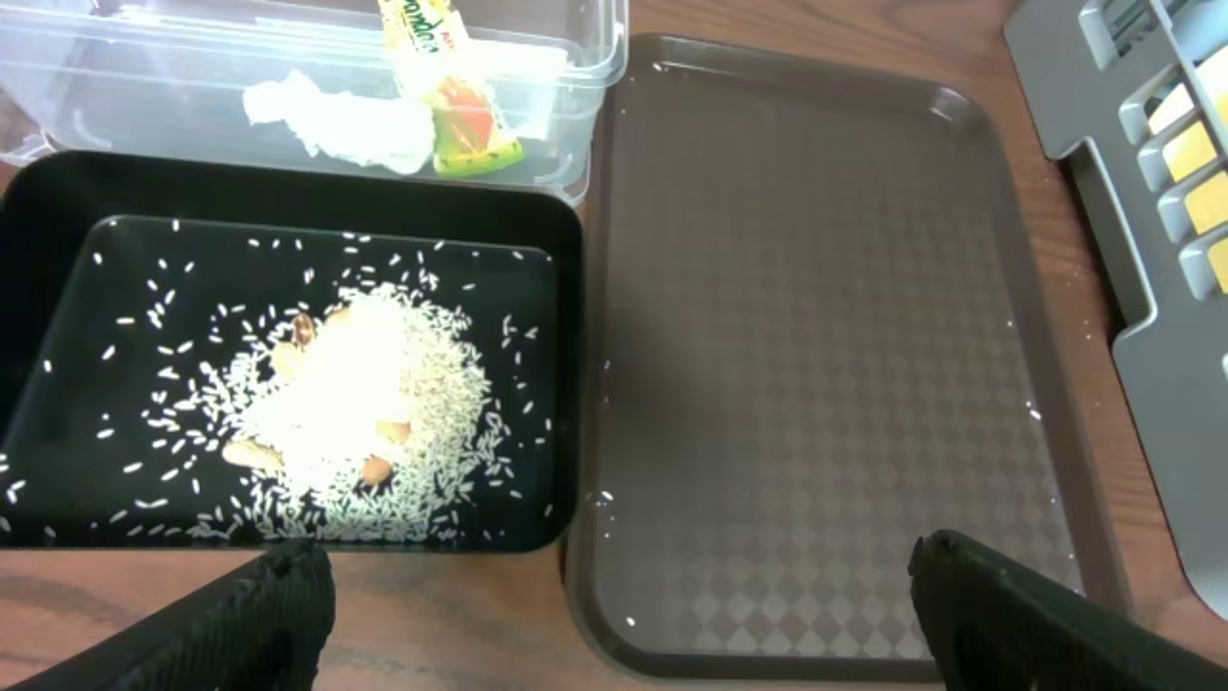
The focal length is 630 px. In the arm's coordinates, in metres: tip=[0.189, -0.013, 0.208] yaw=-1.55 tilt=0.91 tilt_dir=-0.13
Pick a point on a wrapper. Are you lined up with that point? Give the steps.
Wrapper: pixel (451, 87)
Spot straight below the gripper: (529, 614)
Error right in the picture ≈ -0.059 m
Error up in the picture ≈ 0.240 m
Picture right, in the arm's axes = (cos(yaw), sin(yaw)) = (cos(-1.55), sin(-1.55)) = (0.021, -1.000)
Picture up, in the arm's axes = (-sin(yaw), cos(yaw)) = (1.000, 0.021)
Move = error right × picture right + error up × picture up = -0.059 × (0.021, -1.000) + 0.240 × (1.000, 0.021) = (0.239, 0.064) m
New position = tip + move = (0.189, -0.013) + (0.239, 0.064) = (0.428, 0.051) m
Distance to move = √(0.239² + 0.064²) = 0.247 m
Lined up (within 0.02 m)? 0.247 ≥ 0.02, so no
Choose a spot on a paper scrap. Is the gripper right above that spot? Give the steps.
Paper scrap: pixel (338, 118)
Spot straight below the gripper: (529, 614)
Error right in the picture ≈ -0.121 m
Error up in the picture ≈ 0.241 m
Picture right, in the arm's axes = (cos(yaw), sin(yaw)) = (cos(-1.55), sin(-1.55)) = (0.021, -1.000)
Picture up, in the arm's axes = (-sin(yaw), cos(yaw)) = (1.000, 0.021)
Move = error right × picture right + error up × picture up = -0.121 × (0.021, -1.000) + 0.241 × (1.000, 0.021) = (0.238, 0.126) m
New position = tip + move = (0.189, -0.013) + (0.238, 0.126) = (0.427, 0.113) m
Distance to move = √(0.238² + 0.126²) = 0.269 m
Lined up (within 0.02 m)? 0.269 ≥ 0.02, so no
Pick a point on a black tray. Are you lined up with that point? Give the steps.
Black tray: pixel (39, 229)
Spot straight below the gripper: (529, 614)
Error right in the picture ≈ -0.251 m
Error up in the picture ≈ 0.168 m
Picture right, in the arm's axes = (cos(yaw), sin(yaw)) = (cos(-1.55), sin(-1.55)) = (0.021, -1.000)
Picture up, in the arm's axes = (-sin(yaw), cos(yaw)) = (1.000, 0.021)
Move = error right × picture right + error up × picture up = -0.251 × (0.021, -1.000) + 0.168 × (1.000, 0.021) = (0.163, 0.255) m
New position = tip + move = (0.189, -0.013) + (0.163, 0.255) = (0.352, 0.242) m
Distance to move = √(0.163² + 0.255²) = 0.303 m
Lined up (within 0.02 m)? 0.303 ≥ 0.02, so no
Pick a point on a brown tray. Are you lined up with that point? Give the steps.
Brown tray: pixel (826, 329)
Spot straight below the gripper: (529, 614)
Error right in the picture ≈ 0.167 m
Error up in the picture ≈ 0.162 m
Picture right, in the arm's axes = (cos(yaw), sin(yaw)) = (cos(-1.55), sin(-1.55)) = (0.021, -1.000)
Picture up, in the arm's axes = (-sin(yaw), cos(yaw)) = (1.000, 0.021)
Move = error right × picture right + error up × picture up = 0.167 × (0.021, -1.000) + 0.162 × (1.000, 0.021) = (0.166, -0.164) m
New position = tip + move = (0.189, -0.013) + (0.166, -0.164) = (0.355, -0.177) m
Distance to move = √(0.166² + (-0.164)²) = 0.233 m
Lined up (within 0.02 m)? 0.233 ≥ 0.02, so no
